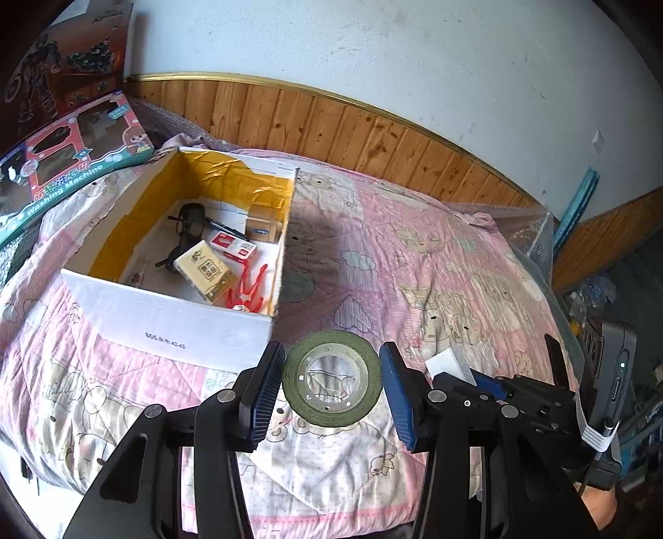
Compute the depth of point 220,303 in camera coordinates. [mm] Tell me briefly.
From the viewpoint of this photo, point 220,303 is 310mm away.

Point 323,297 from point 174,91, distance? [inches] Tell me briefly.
distance from point 323,297 to point 174,91 is roughly 28.3in

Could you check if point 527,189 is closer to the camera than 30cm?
no

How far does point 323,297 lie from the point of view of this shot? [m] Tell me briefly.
Point 323,297 appears at a camera distance of 0.383m.

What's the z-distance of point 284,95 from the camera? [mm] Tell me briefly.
Point 284,95 is at a depth of 544mm.

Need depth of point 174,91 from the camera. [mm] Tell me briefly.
The estimated depth of point 174,91 from the camera is 468mm.

